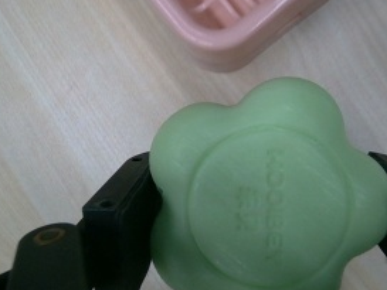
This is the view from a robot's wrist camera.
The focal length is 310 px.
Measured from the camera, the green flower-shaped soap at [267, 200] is 6.6 centimeters away.
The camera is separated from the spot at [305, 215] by 6.5 centimeters.
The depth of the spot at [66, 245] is 6.4 centimeters.
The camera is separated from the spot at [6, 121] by 16.7 centimeters.
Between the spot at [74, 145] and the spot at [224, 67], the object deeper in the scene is the spot at [74, 145].
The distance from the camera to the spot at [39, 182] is 16.5 centimeters.
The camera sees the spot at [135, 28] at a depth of 15.5 centimeters.
